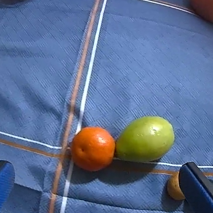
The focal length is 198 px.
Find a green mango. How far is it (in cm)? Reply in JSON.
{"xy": [145, 143], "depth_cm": 14.4}
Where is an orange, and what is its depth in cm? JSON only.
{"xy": [93, 149], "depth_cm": 14.7}
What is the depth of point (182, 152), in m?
0.176
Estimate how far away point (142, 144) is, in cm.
14.5
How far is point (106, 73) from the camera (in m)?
0.203
